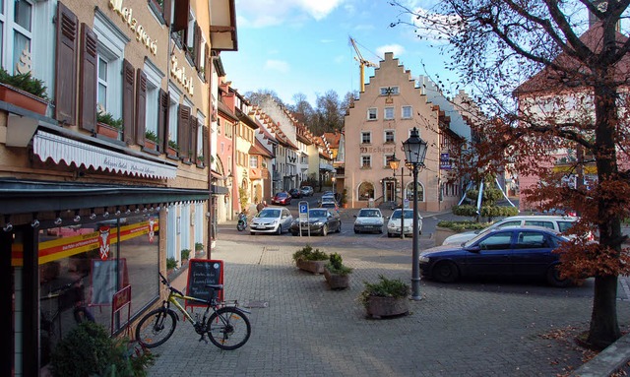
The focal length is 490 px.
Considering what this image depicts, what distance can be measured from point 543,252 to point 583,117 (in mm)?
6122

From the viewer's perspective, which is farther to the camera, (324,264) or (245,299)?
(324,264)

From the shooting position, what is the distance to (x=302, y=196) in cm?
7219

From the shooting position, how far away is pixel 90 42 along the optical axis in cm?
656

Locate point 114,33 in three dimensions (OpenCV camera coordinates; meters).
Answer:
(-3.11, -2.40, 7.68)

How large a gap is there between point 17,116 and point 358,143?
5177cm

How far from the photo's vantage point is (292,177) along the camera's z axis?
79.3 m

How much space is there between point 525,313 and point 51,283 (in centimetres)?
795

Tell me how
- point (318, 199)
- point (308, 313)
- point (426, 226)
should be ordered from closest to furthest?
point (308, 313) → point (426, 226) → point (318, 199)

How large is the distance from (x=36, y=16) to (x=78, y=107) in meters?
1.22

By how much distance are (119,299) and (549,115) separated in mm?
6410

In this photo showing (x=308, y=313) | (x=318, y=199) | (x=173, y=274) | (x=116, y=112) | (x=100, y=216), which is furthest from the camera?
(x=318, y=199)

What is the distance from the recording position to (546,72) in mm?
6820

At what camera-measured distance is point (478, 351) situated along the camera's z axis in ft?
22.5

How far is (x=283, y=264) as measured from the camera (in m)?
17.2

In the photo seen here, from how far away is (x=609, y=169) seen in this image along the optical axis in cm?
648

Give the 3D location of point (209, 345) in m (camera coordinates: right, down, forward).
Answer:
(-1.57, 2.34, 7.33)

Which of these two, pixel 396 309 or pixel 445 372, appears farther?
pixel 396 309

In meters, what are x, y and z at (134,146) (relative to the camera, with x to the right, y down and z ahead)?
(-3.29, -0.77, 9.01)

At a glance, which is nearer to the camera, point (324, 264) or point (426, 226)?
point (324, 264)

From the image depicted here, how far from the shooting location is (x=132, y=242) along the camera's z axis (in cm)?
803

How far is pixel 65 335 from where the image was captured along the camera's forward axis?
5324mm

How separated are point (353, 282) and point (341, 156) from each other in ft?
178
